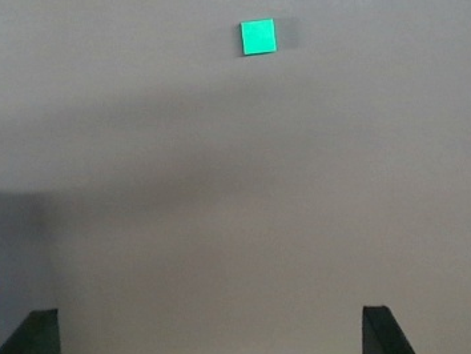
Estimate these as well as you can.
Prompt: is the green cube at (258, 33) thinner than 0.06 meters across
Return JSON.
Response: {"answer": true}

